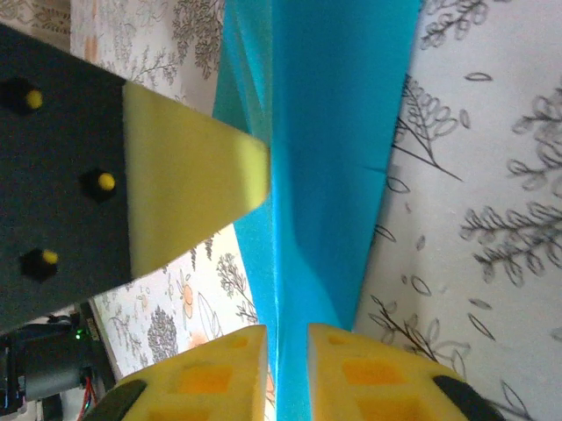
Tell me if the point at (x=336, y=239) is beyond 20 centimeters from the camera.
no

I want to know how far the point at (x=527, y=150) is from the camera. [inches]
About 2.4 inches from the camera.

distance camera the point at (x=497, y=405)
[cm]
It's roughly 6.6 centimeters from the lens.

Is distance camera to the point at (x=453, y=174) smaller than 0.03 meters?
no

